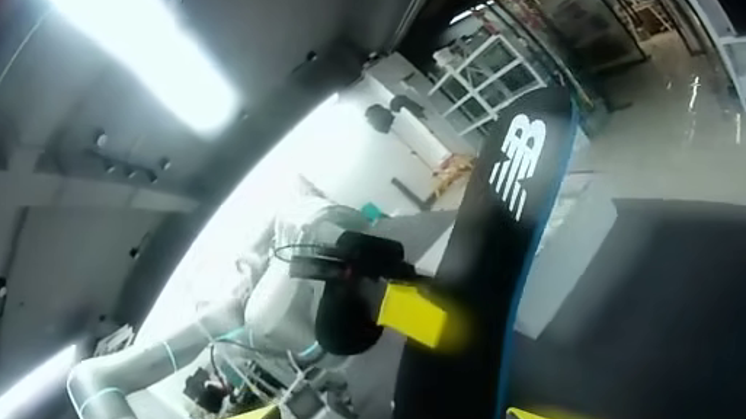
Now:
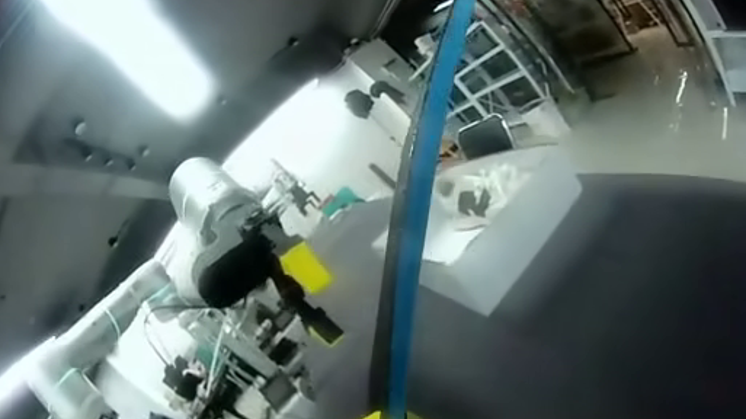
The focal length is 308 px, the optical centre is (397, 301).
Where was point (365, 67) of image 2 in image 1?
[384, 81]
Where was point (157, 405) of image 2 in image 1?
[178, 415]
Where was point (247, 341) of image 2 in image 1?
[278, 356]
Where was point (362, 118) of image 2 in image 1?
[383, 133]
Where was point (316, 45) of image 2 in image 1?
[335, 60]
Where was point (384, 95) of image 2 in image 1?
[404, 109]
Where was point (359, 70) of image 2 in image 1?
[379, 84]
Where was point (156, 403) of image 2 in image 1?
[176, 414]
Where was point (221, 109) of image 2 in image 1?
[243, 124]
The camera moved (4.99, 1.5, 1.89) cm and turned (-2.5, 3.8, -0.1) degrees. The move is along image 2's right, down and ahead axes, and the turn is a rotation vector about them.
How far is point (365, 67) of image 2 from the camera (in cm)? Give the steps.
Match in image 1: (384, 81)
Lens distortion: too large to triangulate
Estimated depth ≈ 393.4 cm
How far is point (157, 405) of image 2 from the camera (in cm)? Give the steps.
Match in image 1: (178, 415)
Lens distortion: too large to triangulate
Estimated depth ≈ 368.6 cm
